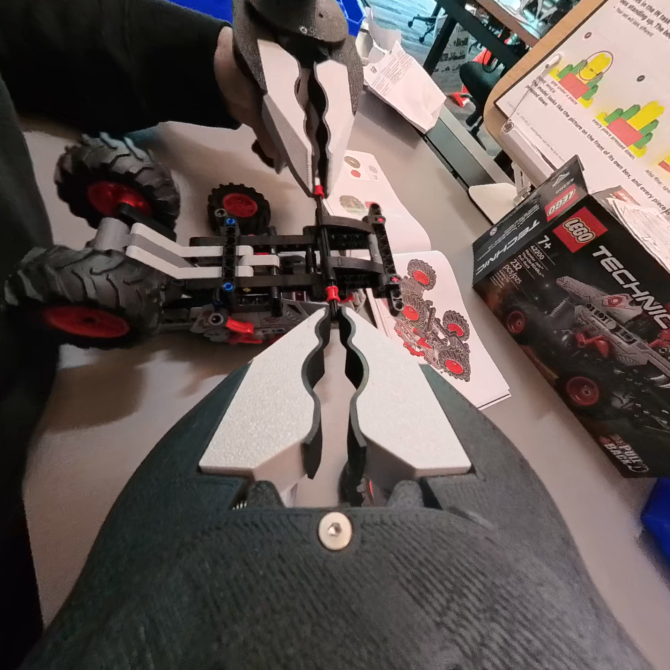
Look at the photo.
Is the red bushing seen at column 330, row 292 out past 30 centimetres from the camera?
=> No.
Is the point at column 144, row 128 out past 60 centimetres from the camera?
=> No.
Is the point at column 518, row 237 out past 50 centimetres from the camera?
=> No.
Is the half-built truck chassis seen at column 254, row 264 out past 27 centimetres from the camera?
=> No.
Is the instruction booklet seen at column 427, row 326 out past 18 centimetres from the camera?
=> Yes.
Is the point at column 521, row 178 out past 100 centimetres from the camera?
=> No.
